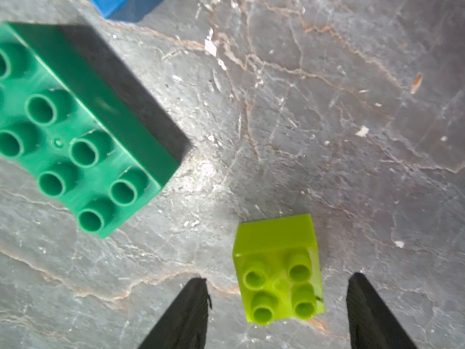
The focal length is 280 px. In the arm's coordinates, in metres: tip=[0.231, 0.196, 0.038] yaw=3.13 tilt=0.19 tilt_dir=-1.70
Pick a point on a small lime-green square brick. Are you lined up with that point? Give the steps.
Small lime-green square brick: at (276, 250)
Spot straight below the gripper: (275, 284)
Gap right in the picture ~ 0.000 m
Gap up in the picture ~ 0.012 m
Picture right, in the arm's axes = (cos(yaw), sin(yaw)) = (cos(3.13), sin(3.13)) = (-1.000, 0.012)
Picture up, in the arm's axes = (-sin(yaw), cos(yaw)) = (-0.012, -1.000)
Move = gap right * picture right + gap up * picture up = 0.000 * (-1.000, 0.012) + 0.012 * (-0.012, -1.000) = (0.000, -0.012) m
Target = tip + move = (0.231, 0.196) + (0.000, -0.012) = (0.231, 0.184) m
Distance to move = sqrt(0.000**2 + (-0.012)**2) = 0.012 m
Lined up (within 0.02 m)? 0.012 < 0.02, so yes
